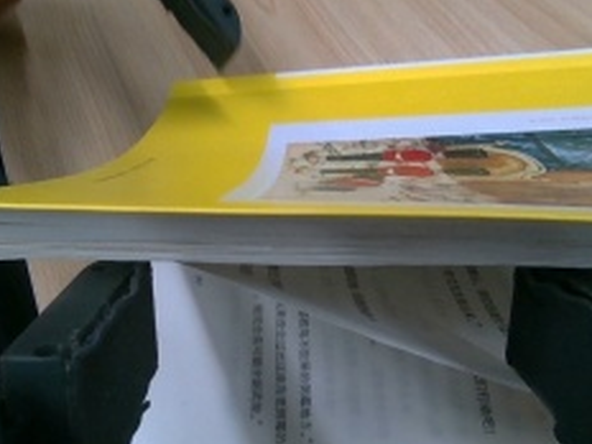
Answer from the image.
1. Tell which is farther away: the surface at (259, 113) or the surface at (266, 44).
the surface at (266, 44)
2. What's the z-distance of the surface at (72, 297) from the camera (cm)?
about 7.9 cm
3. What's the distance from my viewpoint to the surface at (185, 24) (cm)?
about 18.2 cm
